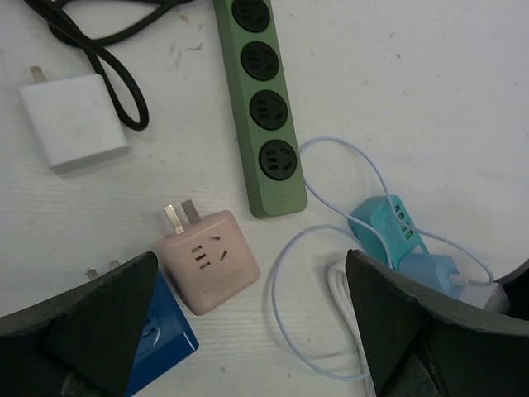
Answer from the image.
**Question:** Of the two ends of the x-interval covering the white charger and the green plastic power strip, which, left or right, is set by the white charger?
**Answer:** left

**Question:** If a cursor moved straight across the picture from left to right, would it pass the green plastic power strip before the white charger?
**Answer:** no

